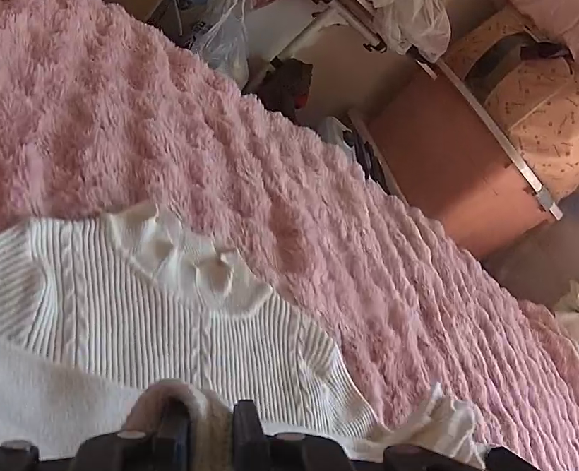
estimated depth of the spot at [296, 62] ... 148.7 cm.
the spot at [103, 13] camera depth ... 65.6 cm.
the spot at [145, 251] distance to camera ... 43.1 cm.
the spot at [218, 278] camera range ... 48.4 cm.
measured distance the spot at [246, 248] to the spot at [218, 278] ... 7.6 cm.
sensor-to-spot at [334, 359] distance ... 53.3 cm.
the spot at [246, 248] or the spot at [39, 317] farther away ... The spot at [246, 248].
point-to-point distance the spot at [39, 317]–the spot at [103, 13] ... 51.1 cm.
